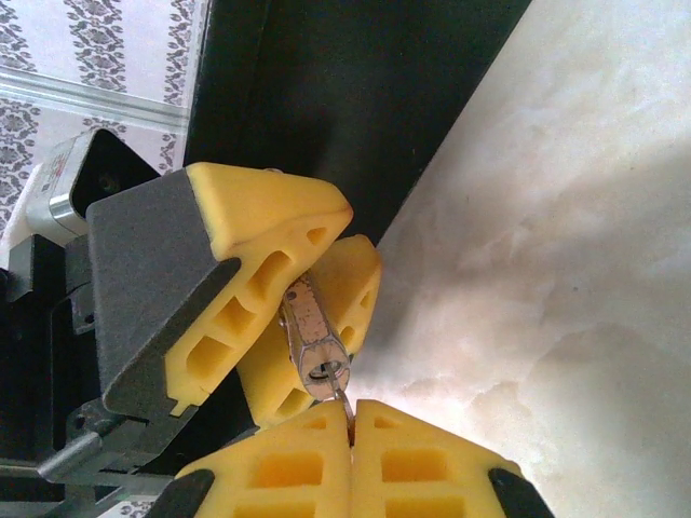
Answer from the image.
Input: Distance of the point at x=242, y=343 from the lens, in cm? Roughly is fine. Just the number.
Output: 10
Input: Given the point at x=689, y=255 and the point at x=326, y=383, return the one closer to the camera.
Output: point at x=689, y=255
Input: How far from the point at x=242, y=343 is the point at x=502, y=187, in cm? Roughly is fine. Just the number.
Output: 9
Input: please estimate depth for the point at x=457, y=266
Use cm. Roughly is fine. Just the number.
Output: 14
Input: Compute the depth of the point at x=79, y=310 in camera coordinates. Use cm. Roughly is fine. Just the number.
Output: 11
Input: Quick one: the point at x=149, y=123 or the point at x=502, y=187, which is farther out from the camera?
Output: point at x=149, y=123
